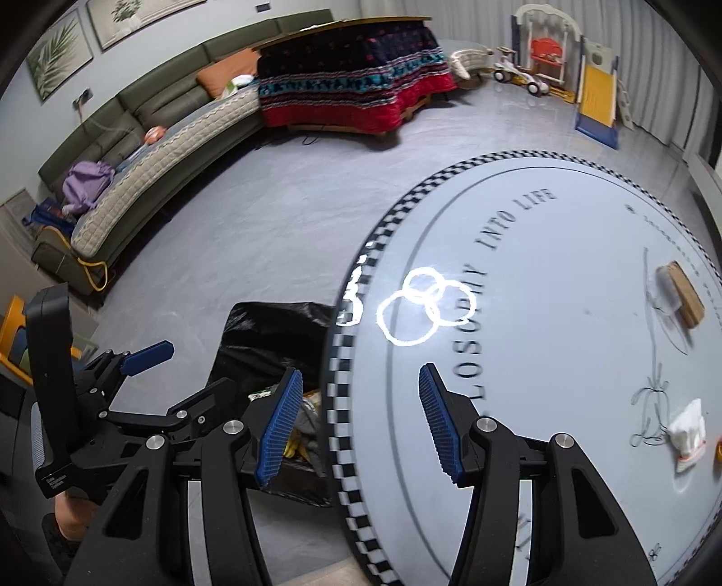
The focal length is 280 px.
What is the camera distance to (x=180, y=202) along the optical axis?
4.589 feet

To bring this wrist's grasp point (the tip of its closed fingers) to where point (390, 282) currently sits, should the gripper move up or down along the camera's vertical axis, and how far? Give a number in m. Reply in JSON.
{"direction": "up", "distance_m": 0.059}

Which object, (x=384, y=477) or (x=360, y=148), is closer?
(x=384, y=477)

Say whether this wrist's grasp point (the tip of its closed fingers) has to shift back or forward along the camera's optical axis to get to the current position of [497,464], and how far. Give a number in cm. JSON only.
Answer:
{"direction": "back", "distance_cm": 7.1}

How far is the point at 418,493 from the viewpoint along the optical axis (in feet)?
0.595

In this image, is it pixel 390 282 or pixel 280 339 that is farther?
pixel 280 339

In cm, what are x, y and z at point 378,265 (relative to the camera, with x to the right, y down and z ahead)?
(2.0, -4.2, 30.3)

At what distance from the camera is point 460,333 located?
0.810ft

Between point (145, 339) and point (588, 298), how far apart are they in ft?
4.327

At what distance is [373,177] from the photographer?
1093mm

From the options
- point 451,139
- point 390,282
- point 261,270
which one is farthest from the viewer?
point 451,139

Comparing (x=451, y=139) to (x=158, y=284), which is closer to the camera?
(x=158, y=284)

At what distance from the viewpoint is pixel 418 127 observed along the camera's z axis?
4.292 feet

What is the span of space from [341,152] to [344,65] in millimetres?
470

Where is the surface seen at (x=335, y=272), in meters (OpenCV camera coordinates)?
(-0.078, -0.097, 0.858)

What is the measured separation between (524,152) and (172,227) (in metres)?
1.617

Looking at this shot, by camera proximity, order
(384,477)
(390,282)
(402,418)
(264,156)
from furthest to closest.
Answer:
1. (264,156)
2. (390,282)
3. (402,418)
4. (384,477)

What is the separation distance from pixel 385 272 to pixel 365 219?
28.35 inches

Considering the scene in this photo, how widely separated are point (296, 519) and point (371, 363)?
557 mm

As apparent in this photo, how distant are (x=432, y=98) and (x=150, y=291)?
2140 mm

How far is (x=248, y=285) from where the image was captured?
0.902 metres

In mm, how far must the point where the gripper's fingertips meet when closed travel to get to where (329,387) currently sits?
122

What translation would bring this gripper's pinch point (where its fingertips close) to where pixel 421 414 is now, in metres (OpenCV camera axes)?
(0.050, 0.056, 0.087)

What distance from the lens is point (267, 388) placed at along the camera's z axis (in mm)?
594

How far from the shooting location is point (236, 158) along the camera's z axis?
1515 mm

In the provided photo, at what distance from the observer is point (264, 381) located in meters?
0.589

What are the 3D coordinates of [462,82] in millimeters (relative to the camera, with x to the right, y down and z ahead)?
(888, -1924, 1705)
